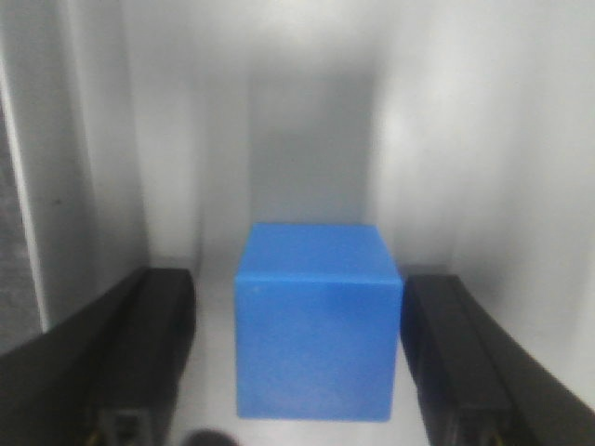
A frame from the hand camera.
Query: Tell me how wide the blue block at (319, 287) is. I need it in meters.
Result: 0.034 m
